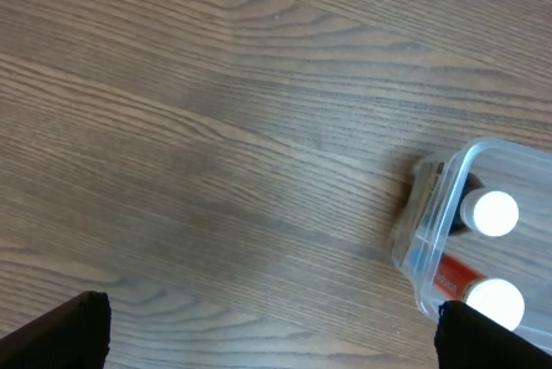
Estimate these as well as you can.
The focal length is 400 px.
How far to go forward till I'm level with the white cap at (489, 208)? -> Approx. 15.0 centimetres.
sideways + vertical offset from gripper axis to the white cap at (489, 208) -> The gripper should go 13.9 centimetres right and 6.1 centimetres down.
